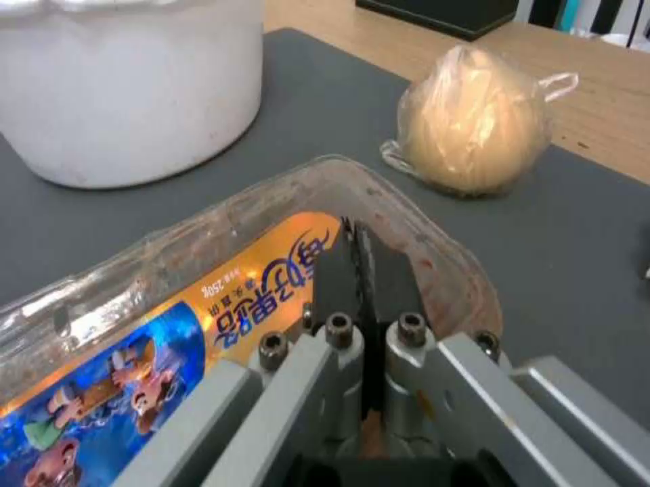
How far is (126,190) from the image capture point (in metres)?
0.224

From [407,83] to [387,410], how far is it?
0.936 ft

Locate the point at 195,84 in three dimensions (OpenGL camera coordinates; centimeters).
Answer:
(-8.3, 7.5, -21.1)

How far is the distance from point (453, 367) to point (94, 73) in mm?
205

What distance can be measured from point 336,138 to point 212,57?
9.8 centimetres

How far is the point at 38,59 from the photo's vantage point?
16.5 cm

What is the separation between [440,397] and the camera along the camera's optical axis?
7.9 centimetres

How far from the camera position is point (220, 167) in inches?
9.44

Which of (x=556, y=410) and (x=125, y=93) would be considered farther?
(x=125, y=93)

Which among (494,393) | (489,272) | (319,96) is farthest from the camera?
(319,96)

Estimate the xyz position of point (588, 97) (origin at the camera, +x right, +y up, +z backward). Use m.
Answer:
(0.241, 0.099, -0.300)

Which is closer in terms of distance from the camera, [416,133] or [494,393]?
[494,393]

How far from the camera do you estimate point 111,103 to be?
18.8 centimetres

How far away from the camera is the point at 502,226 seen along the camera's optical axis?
19.6 centimetres

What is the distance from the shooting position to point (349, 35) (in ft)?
1.411

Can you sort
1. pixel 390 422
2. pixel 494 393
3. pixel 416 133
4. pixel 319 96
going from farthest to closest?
pixel 319 96, pixel 416 133, pixel 390 422, pixel 494 393

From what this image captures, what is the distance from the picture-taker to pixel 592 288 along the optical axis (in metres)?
0.167

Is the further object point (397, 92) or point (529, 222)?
point (397, 92)

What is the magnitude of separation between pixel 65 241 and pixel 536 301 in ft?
0.867

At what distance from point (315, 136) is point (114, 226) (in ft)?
0.485

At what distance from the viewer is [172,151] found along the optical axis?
0.732 feet

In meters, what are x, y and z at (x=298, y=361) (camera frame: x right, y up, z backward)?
(-0.006, -0.021, -0.078)

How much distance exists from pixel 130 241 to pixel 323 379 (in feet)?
0.544
